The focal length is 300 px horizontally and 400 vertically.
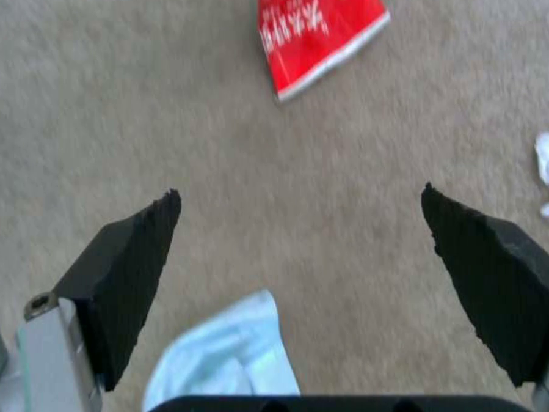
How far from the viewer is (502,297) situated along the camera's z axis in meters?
0.083

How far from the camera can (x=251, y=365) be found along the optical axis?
9.40 inches

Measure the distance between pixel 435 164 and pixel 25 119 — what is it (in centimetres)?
40.8

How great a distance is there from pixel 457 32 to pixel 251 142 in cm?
29.8

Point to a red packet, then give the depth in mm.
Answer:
(317, 32), 319 mm

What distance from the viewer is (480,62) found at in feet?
1.224

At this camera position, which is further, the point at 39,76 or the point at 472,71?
the point at 472,71

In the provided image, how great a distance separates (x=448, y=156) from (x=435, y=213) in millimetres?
260

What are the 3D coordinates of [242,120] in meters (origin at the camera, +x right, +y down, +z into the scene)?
(-0.033, -0.065, 0.306)

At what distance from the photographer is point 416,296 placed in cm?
28.5

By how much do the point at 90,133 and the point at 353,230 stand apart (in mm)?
260

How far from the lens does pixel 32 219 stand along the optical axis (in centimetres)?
25.6

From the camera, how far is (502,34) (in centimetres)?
39.1

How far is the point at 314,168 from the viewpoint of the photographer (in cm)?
30.4

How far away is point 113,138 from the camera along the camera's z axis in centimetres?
28.3

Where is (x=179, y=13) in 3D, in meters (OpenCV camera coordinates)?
(-0.102, -0.156, 0.321)

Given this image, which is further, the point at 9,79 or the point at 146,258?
the point at 9,79

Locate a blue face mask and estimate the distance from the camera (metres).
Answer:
(229, 354), 0.231 metres

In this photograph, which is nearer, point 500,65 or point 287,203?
point 287,203
